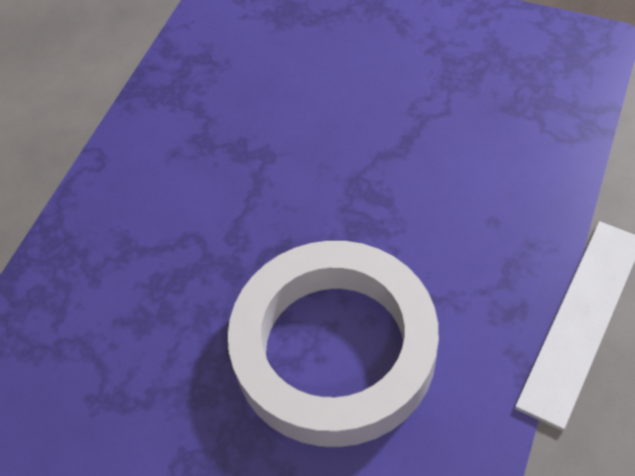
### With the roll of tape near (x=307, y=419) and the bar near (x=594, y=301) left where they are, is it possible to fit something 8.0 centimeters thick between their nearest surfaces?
no

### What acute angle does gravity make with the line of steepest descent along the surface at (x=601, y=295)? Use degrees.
90

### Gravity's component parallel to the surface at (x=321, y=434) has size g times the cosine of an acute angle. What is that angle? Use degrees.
1

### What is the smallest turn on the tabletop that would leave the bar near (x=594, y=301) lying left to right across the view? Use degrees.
61

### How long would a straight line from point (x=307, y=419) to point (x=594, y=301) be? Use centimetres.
17.4

